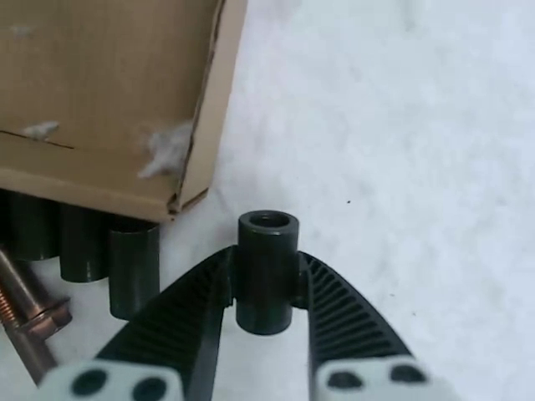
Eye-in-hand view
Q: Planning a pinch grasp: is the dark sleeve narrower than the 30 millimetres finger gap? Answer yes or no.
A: Yes.
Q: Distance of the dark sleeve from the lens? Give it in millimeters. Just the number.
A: 110
